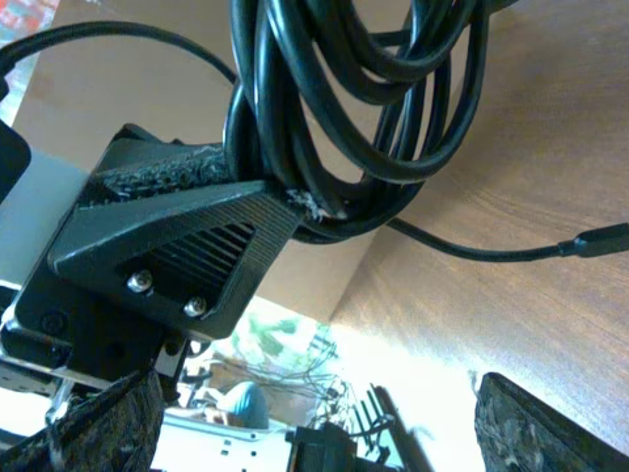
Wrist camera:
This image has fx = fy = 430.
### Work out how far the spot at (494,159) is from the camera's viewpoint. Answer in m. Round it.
0.65

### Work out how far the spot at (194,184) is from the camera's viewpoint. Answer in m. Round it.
0.13

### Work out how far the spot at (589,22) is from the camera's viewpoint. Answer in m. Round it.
0.58

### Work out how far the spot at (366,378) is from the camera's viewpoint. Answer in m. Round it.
0.73

